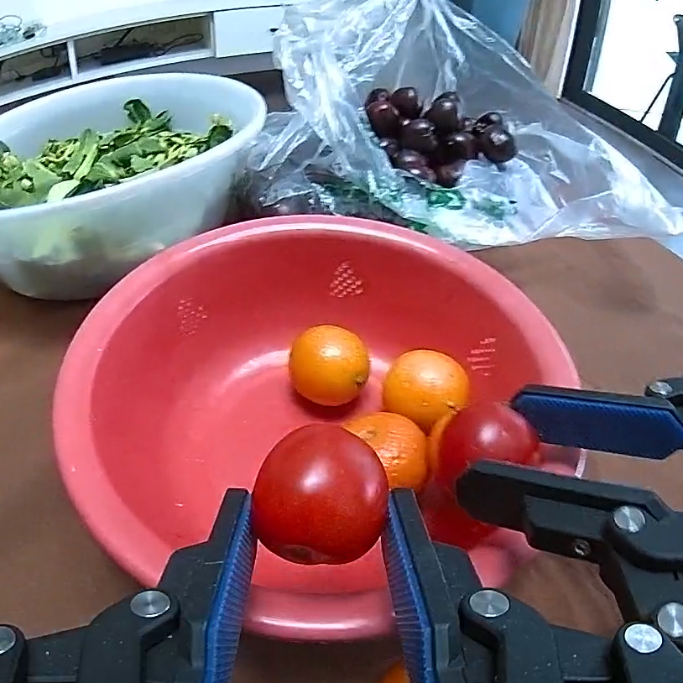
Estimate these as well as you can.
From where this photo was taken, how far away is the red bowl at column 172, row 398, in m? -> I'd say 0.226m.
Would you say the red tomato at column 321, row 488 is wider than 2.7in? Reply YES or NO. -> NO
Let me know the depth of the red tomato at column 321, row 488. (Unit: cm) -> It's roughly 10.8cm from the lens.
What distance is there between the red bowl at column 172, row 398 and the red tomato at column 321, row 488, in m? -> Around 0.136m, point to point.
